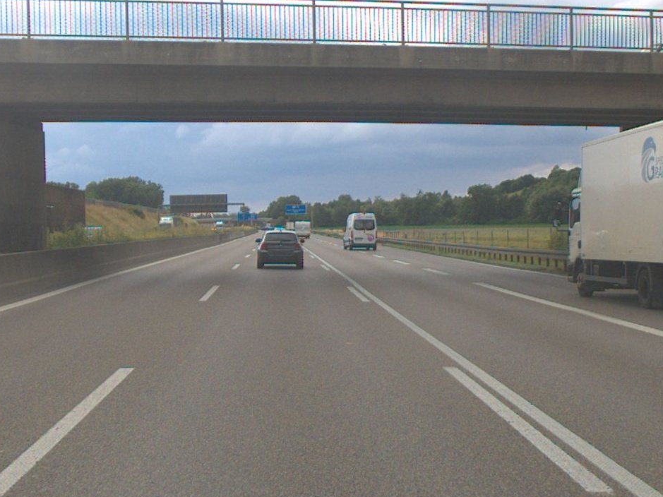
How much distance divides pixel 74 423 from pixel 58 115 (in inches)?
1063

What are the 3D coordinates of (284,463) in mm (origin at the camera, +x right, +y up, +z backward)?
(-302, -1324, -7388)

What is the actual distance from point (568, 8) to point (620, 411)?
2441 cm

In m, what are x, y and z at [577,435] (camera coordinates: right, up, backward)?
(1.81, -1.31, -8.47)

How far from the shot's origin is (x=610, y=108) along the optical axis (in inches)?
1346

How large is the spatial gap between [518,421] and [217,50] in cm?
2231

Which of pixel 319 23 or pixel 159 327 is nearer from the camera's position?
pixel 159 327

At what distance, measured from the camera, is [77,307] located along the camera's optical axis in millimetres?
22435

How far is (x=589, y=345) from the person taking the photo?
49.4ft

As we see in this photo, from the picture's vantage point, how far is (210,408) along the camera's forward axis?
9.73 meters

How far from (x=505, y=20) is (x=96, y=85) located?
11.5m

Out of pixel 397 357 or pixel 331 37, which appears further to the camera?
pixel 331 37

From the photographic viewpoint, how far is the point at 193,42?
98.1 ft

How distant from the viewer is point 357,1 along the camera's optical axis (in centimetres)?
3095

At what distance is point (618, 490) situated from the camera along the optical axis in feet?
21.9

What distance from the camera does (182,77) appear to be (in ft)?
101

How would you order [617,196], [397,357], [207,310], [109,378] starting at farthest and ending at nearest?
[617,196] → [207,310] → [397,357] → [109,378]

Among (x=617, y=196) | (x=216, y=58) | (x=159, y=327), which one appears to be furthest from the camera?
(x=216, y=58)

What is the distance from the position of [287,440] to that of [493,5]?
25.4 m

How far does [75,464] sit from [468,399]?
3.98 m

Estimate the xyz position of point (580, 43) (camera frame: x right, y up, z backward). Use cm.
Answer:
(708, 557, -3252)

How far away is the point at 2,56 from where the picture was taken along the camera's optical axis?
94.1ft

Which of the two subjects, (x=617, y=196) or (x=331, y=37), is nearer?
(x=617, y=196)
